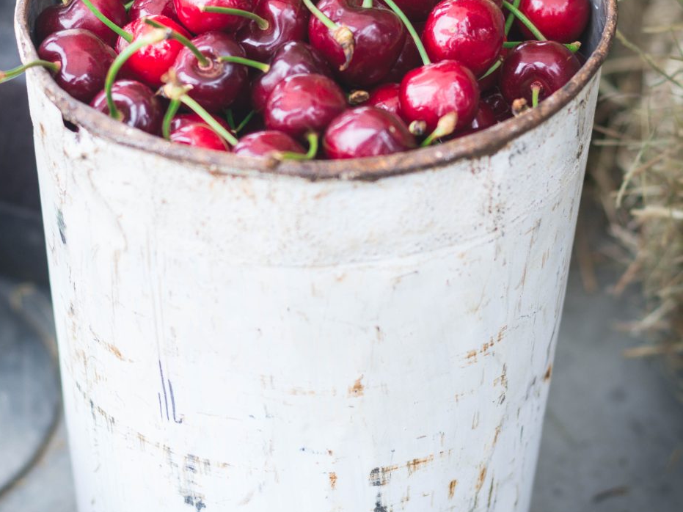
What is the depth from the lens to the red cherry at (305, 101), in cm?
100.7
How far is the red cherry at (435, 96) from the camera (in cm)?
100.9
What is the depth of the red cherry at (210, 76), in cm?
102.1
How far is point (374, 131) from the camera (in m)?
0.99
